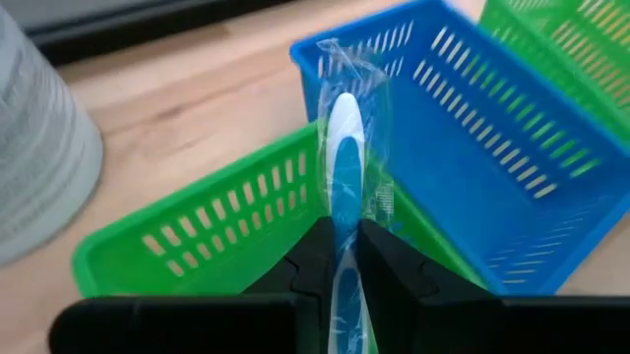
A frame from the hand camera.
Give the horizontal offset in the image from the fingertips to the blue bin seen at (512, 197).
11.1 cm right.

In the wrist image, what vertical offset does the wrapped toothbrush seen at (344, 168) have from the end effector's pointing axis?
2.2 cm up.

What forward advance puts the fingertips level with the blue bin seen at (512, 197)?
8.6 cm.

Give the along-axis distance from the fingertip plane to the wrapped toothbrush seen at (344, 168).
0.6 cm.

